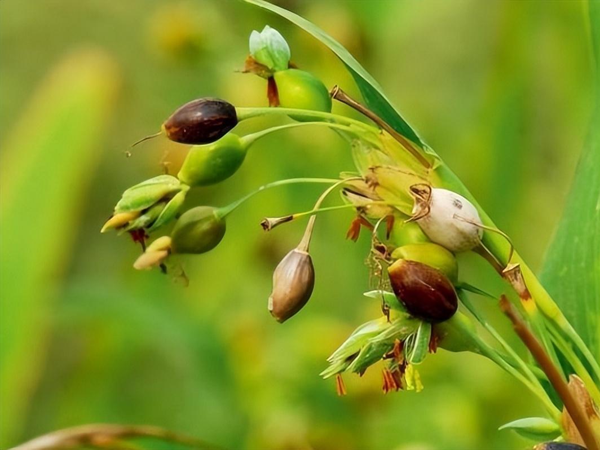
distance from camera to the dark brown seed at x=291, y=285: 0.171 metres
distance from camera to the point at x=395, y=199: 0.169 metres
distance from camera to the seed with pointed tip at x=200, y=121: 0.170 metres
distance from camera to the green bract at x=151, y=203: 0.168 metres
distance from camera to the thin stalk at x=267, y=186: 0.169 metres
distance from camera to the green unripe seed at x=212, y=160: 0.173 metres
